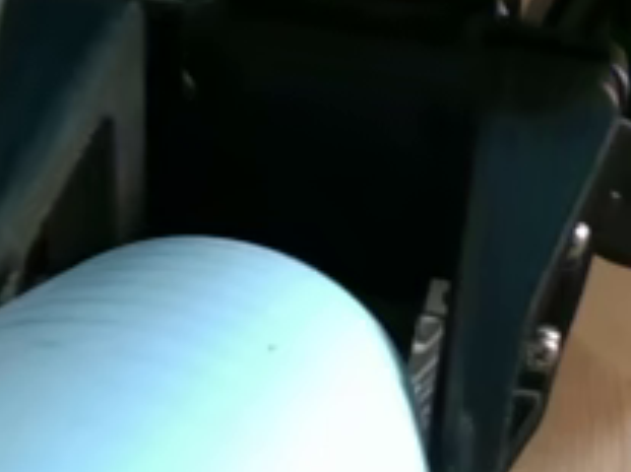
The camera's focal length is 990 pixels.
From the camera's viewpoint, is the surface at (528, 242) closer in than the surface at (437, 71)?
Yep
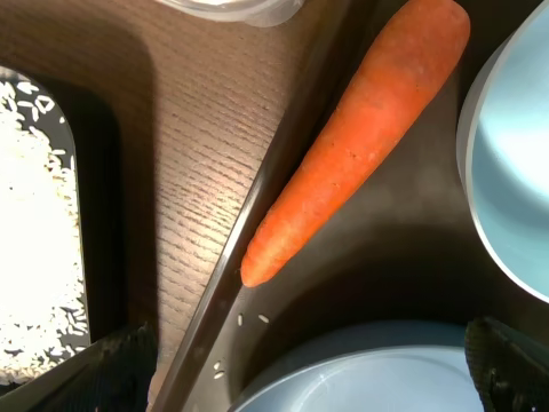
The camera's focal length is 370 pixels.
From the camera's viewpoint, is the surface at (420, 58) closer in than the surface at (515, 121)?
Yep
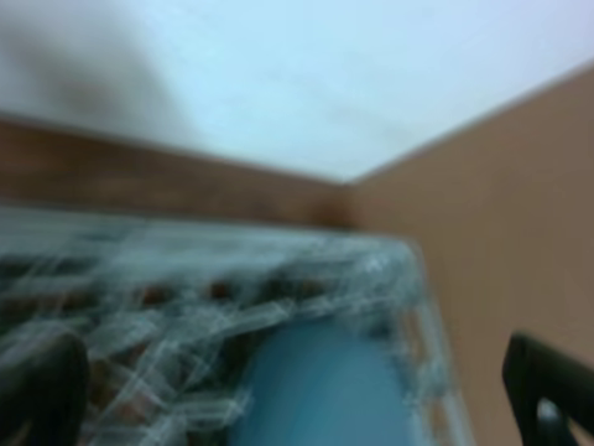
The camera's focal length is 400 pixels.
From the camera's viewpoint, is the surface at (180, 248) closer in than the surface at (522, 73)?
Yep
